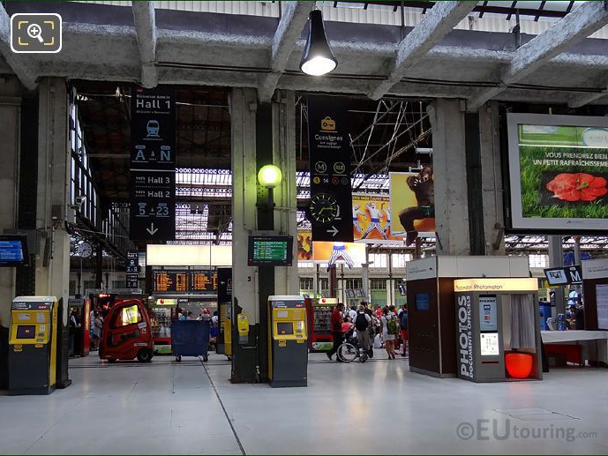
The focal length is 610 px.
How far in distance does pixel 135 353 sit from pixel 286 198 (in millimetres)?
7753

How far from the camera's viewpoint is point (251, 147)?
11.9 m

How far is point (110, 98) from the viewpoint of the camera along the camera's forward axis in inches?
694

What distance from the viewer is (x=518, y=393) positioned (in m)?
9.88

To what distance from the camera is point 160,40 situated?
32.8 ft

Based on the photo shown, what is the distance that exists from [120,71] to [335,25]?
397 centimetres

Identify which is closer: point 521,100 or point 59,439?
point 59,439

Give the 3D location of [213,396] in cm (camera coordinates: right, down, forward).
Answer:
(-145, 271, 985)

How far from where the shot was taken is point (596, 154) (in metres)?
12.7

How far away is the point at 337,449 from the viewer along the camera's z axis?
601 cm

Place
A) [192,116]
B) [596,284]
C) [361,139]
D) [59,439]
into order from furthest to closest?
[361,139]
[192,116]
[596,284]
[59,439]

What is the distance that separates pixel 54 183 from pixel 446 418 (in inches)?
311

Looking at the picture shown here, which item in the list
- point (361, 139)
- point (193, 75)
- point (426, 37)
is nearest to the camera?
point (426, 37)

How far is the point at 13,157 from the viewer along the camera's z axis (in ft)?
36.1

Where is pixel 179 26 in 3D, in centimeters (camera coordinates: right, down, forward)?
(-205, -332, 1008)

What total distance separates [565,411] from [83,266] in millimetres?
40821

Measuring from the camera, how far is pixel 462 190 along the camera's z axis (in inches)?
499

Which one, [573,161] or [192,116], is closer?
[573,161]

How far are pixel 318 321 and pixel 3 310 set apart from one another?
13.6m

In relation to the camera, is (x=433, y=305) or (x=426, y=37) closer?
(x=426, y=37)

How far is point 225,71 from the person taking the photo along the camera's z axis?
11438mm

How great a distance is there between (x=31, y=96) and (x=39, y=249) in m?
2.82

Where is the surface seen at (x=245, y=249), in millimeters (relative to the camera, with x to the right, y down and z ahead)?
(-1111, 404, 11695)
